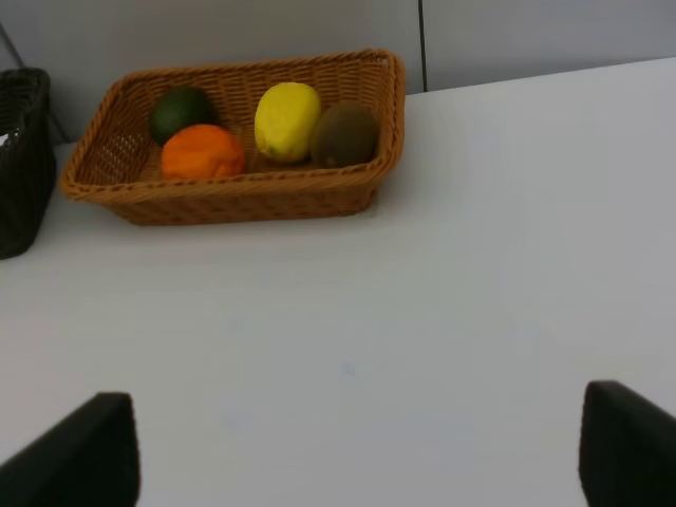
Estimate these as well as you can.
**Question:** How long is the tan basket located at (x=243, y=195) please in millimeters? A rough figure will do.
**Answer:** 288

